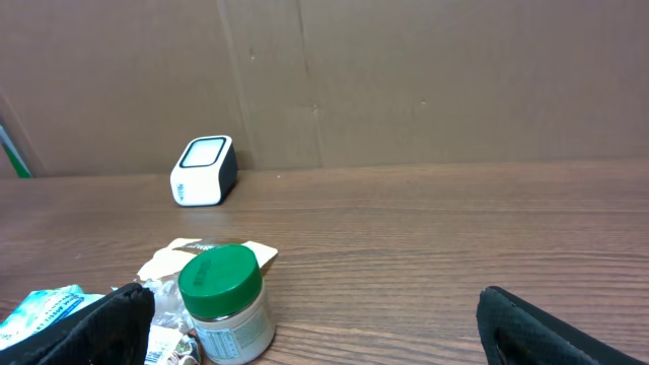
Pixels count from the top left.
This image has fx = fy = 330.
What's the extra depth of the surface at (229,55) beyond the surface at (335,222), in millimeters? About 134 mm further away.
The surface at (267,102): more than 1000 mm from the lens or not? Nope.
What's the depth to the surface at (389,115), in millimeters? About 587 mm from the camera.
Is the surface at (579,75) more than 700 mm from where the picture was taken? Nope.
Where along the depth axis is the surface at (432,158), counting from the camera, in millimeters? Roughly 605 mm from the viewpoint.
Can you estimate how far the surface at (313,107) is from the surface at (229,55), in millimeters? approx 183 mm
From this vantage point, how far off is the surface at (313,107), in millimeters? Close to 615 mm.
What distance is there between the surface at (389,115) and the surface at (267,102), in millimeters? I'd say 233 mm.
